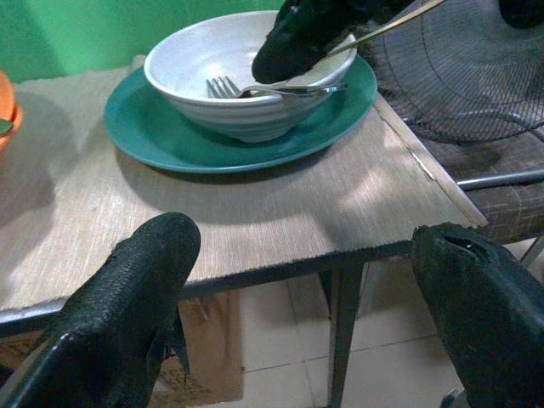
**Tell me the distance from the viewpoint to point x=451, y=35. Use mm.**
451 millimeters

**Tell me the distance from the viewpoint to point x=163, y=138. Use mm.**
260 millimeters

**Tell me the distance from the viewpoint to point x=245, y=91. Use mm.**
254 millimeters

**Tell me the distance from the viewpoint to point x=467, y=237. Use mm.**
82 millimeters

**Tell me the distance from the viewpoint to point x=416, y=335. Use mm.**
795 millimeters

**Tell me the distance from the viewpoint to point x=108, y=22. Use mm.**
356 millimeters

**the depth at point x=300, y=363? Use mm.**
776 millimeters

